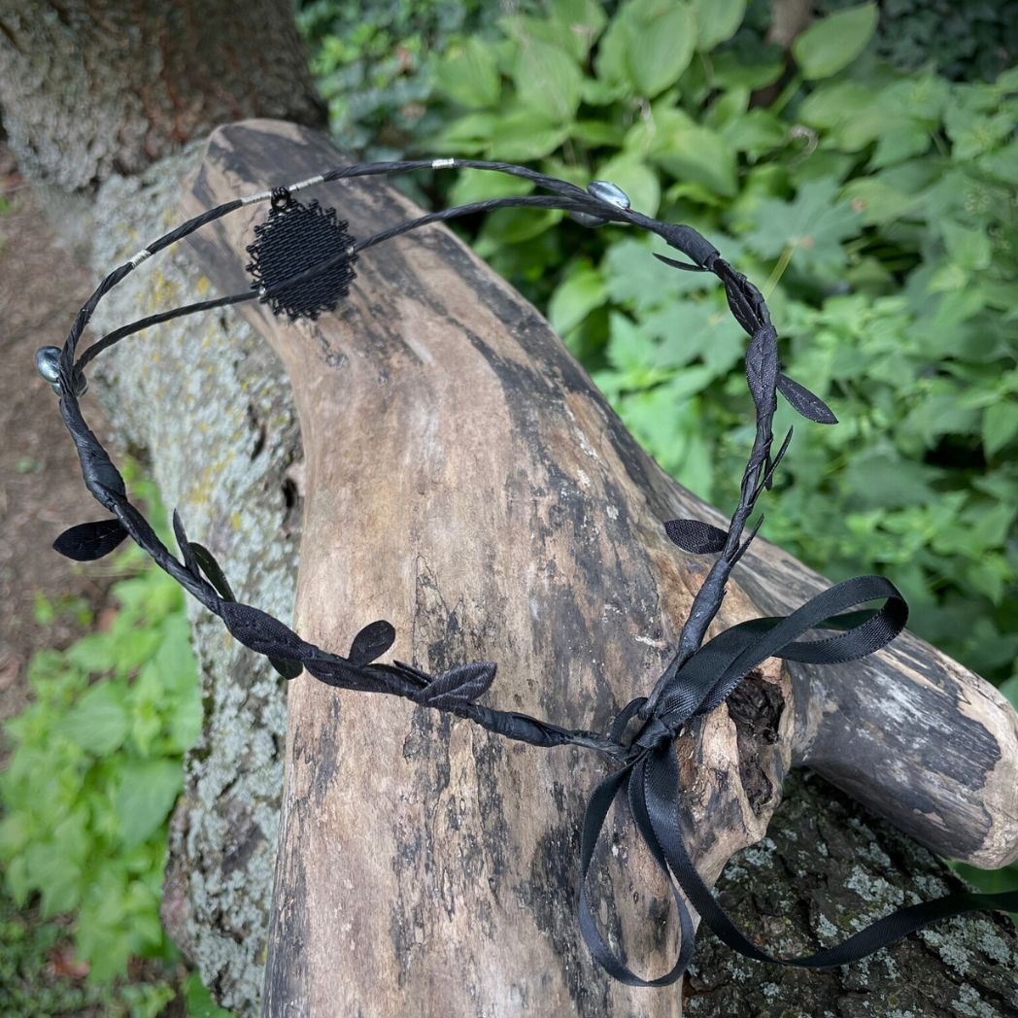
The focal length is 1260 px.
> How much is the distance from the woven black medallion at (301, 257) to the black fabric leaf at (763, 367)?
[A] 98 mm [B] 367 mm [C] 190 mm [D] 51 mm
C
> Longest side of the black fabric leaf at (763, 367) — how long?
25 mm
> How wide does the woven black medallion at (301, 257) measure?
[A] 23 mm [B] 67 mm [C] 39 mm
C
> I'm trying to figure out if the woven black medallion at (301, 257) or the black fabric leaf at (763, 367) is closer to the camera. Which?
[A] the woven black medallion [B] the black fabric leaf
B
